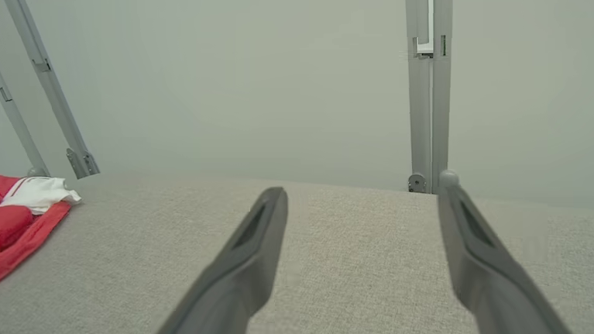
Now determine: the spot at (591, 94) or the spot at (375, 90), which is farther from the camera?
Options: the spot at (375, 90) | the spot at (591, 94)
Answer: the spot at (375, 90)
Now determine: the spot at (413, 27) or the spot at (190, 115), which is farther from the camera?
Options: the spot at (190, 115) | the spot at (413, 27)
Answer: the spot at (190, 115)
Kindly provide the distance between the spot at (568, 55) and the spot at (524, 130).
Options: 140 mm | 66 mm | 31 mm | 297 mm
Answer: 140 mm
